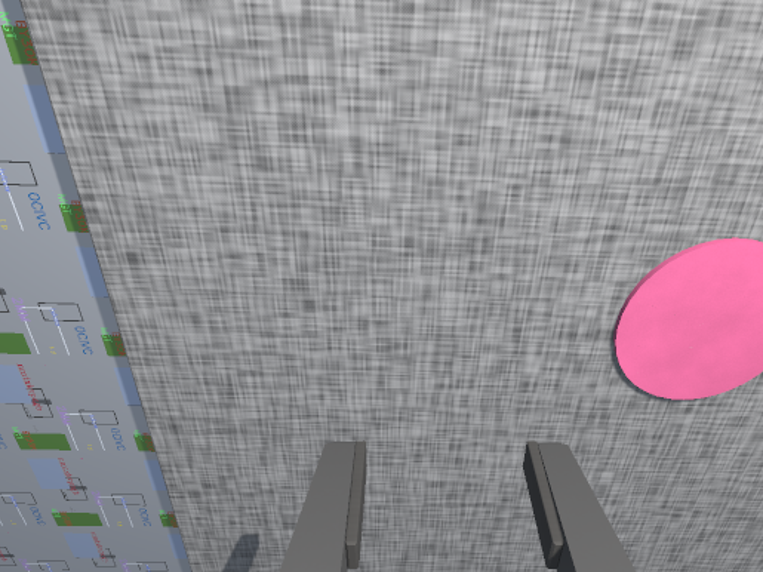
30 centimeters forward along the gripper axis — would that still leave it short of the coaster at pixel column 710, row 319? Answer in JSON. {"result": false}
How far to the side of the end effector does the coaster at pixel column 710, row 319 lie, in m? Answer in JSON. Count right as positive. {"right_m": 0.159}
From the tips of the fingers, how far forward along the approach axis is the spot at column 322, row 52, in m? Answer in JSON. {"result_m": 0.173}
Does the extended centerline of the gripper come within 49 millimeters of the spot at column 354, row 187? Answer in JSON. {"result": true}
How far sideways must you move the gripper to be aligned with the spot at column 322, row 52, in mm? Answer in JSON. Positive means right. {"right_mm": -45}
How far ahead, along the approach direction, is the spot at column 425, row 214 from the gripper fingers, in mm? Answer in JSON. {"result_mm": 173}
